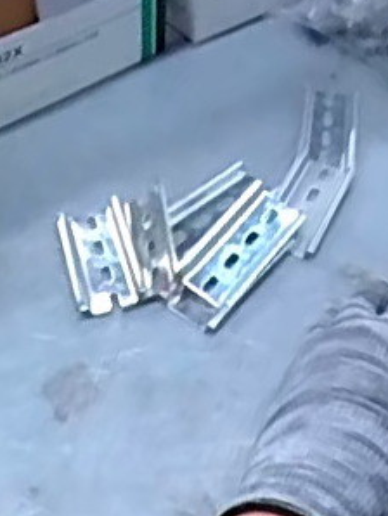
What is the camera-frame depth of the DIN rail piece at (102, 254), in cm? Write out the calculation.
Edges: (82, 216), (106, 316)
Physical size across the view ≈ 5.6 cm
Size in the image = √((106 − 82)² + (316 − 216)²) = 103 px
Focal length ≈ 960 px
Depth = focal length × physical size ÷ size in the image = 960 × 5.6 ÷ 103 = 52.2 cm
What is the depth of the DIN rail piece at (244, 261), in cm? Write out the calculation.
Edges: (288, 206), (187, 317)
Physical size across the view ≈ 8.3 cm
Size in the image = √((288 − 187)² + (317 − 206)²) = 150 px
Depth = focal length × physical size ÷ size in the image = 960 × 8.3 ÷ 150 = 53.1 cm
